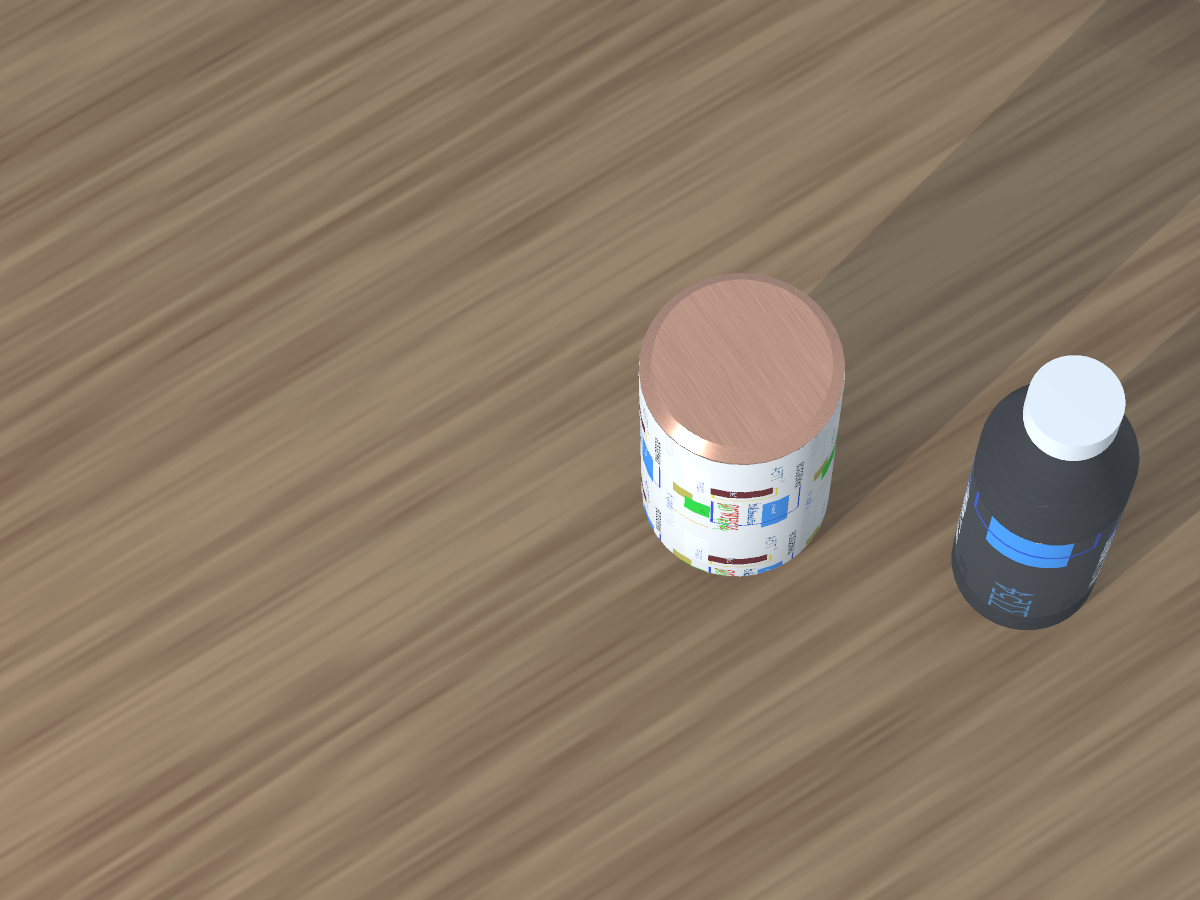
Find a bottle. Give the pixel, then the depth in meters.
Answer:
(1045, 495), 1.008 meters

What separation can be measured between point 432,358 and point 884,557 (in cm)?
17.8

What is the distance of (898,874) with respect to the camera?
1.089 meters

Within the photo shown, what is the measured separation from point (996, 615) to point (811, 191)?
177mm

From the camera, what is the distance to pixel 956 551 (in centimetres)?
110.9

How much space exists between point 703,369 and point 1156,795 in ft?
0.738

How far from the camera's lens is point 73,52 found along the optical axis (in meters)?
1.205

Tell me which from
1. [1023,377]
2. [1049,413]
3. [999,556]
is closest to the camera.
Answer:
[1049,413]

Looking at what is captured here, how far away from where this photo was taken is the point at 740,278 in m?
1.035

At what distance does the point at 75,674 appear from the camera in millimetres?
1120

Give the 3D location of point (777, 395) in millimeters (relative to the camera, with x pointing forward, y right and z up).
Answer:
(1020, 56, 17)

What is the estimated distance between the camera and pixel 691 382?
1.022 m

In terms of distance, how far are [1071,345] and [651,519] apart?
0.548 ft

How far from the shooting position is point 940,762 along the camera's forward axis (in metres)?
1.102

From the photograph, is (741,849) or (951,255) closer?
(741,849)

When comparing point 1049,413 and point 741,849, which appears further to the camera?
point 741,849

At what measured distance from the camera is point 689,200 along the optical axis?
46.41 inches

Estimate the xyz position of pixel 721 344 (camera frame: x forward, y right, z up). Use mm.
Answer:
(1027, 39, 34)
